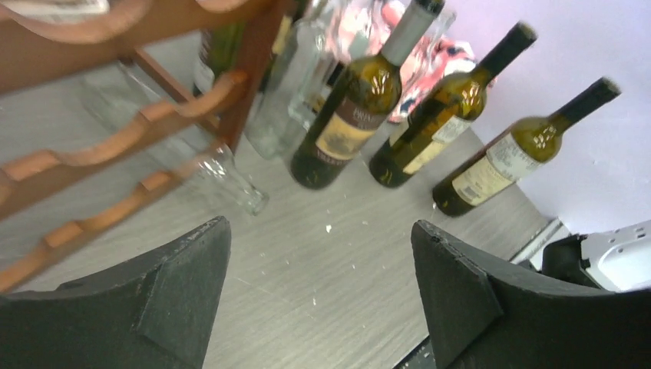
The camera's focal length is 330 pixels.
Q1. How far is the wine rack from me, looking through this camera? [metres]
A1. 0.186 meters

Q2. Who's farther from the camera here, the wine bottle seen at (525, 146) or the labelled bottle seen at (367, 90)?
A2. the wine bottle

Q3. Tell me how far into the scene the pale printed label seen at (507, 164) sits, measured from the camera. [metres]
A3. 0.481 meters

Q4. For a two-finger grasp, how wide is the pale printed label seen at (507, 164)? [metres]
A4. 0.058 meters

